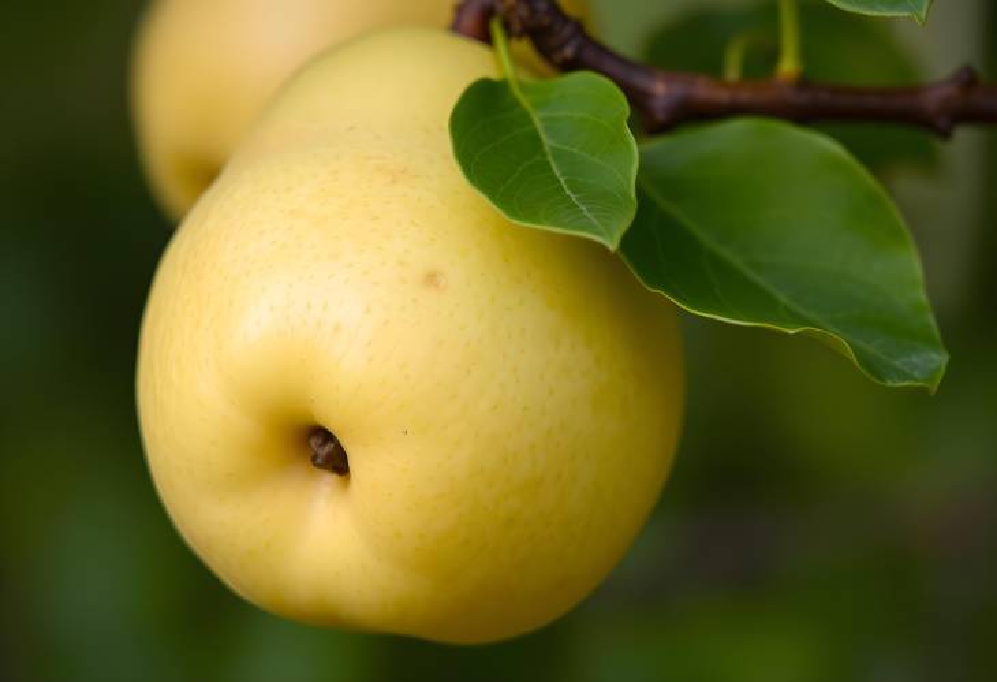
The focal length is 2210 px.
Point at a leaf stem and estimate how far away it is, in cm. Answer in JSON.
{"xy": [501, 48], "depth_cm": 30.8}
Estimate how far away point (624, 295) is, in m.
0.29
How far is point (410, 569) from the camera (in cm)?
28.0
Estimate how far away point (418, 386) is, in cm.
27.0
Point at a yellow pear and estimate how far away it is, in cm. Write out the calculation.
Location: (400, 369)
Endpoints: (273, 103), (523, 632)
Span in the image = √((523 − 273)² + (632 − 103)²) = 585 px
Actual span ≈ 7.5 cm
Distance from the camera = focal length × actual span ÷ span in the image = 2210 × 7.5 ÷ 585 = 28.3 cm
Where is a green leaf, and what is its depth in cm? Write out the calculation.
Location: (785, 243)
Endpoints: (641, 161), (947, 356)
Span in the image = √((947 − 641)² + (356 − 161)²) = 363 px
Actual span ≈ 5.1 cm
Distance from the camera = focal length × actual span ÷ span in the image = 2210 × 5.1 ÷ 363 = 31.0 cm
